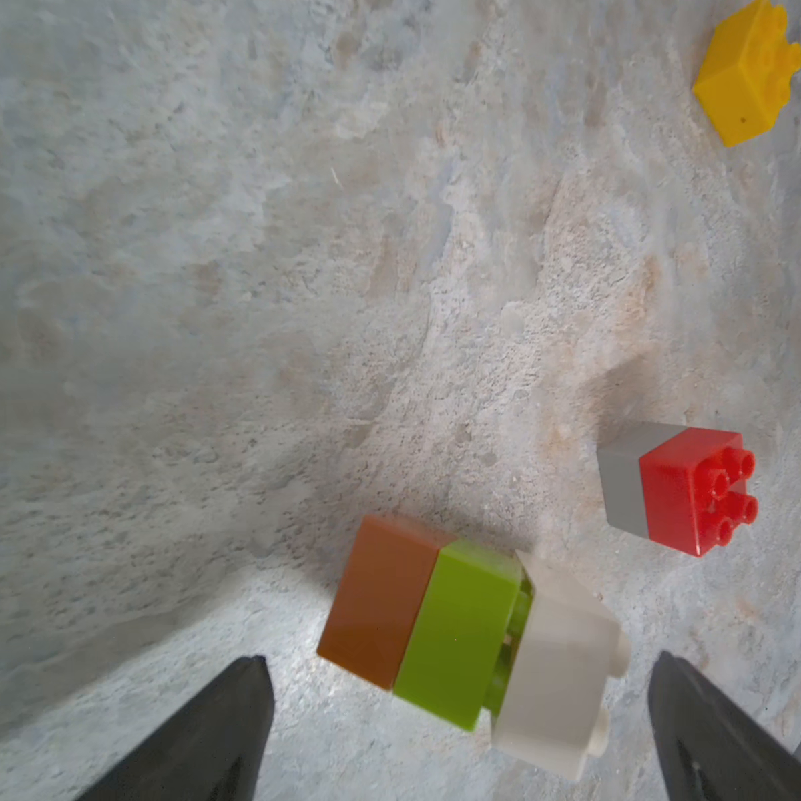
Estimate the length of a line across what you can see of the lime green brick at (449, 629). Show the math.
Actual size ≈ 1.9 cm
Edges: (416, 618), (503, 647)
Size in the image = √((503 − 416)² + (647 − 618)²) = 92 px
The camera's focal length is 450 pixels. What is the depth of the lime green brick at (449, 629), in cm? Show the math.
Depth = focal length × actual size / size in the image = 450 × 1.9 / 92 = 9.3 cm
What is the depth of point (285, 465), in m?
0.110
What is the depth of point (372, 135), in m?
0.113
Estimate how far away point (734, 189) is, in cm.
19.7
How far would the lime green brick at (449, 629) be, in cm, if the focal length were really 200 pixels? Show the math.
Depth = focal length × actual size / size in the image = 200 × 1.9 / 92 = 4.1 cm
